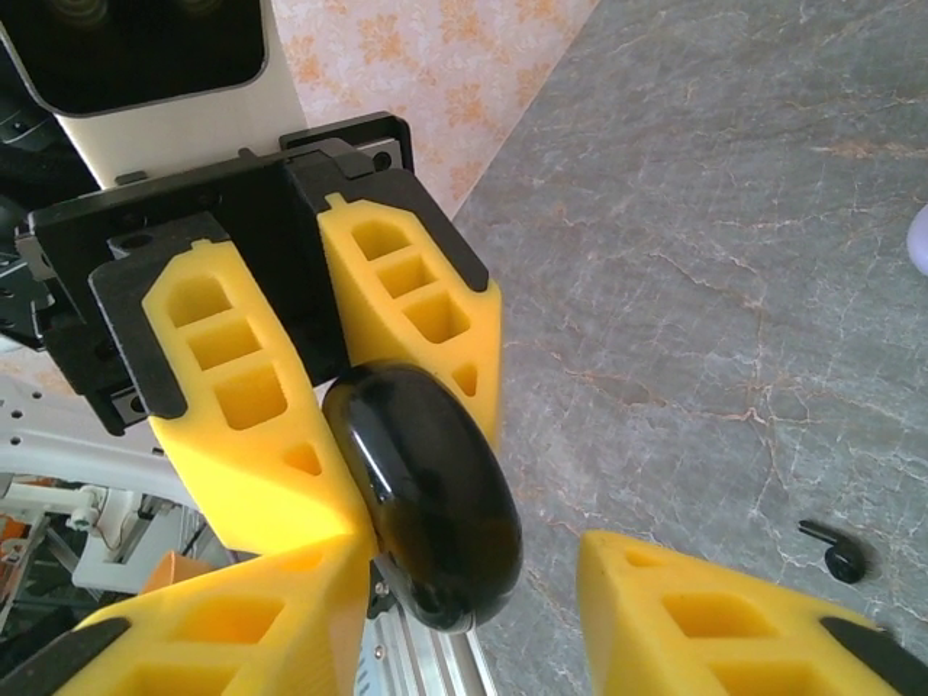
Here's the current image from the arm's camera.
displacement to the black earbud, fingertip origin, gripper axes
(A) left 165mm; up 122mm; forward 111mm
(B) right 165mm; up 122mm; forward 111mm
(C) right 165mm; down 122mm; forward 111mm
(D) left 165mm; down 122mm; forward 111mm
Answer: (C) right 165mm; down 122mm; forward 111mm
